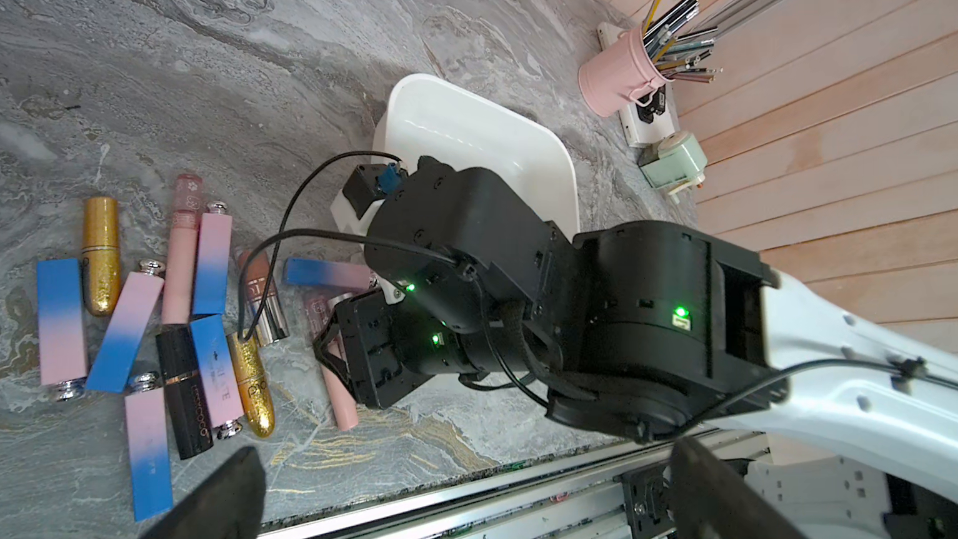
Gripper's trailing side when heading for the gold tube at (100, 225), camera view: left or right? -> right
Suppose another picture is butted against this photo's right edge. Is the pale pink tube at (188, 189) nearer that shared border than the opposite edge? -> no
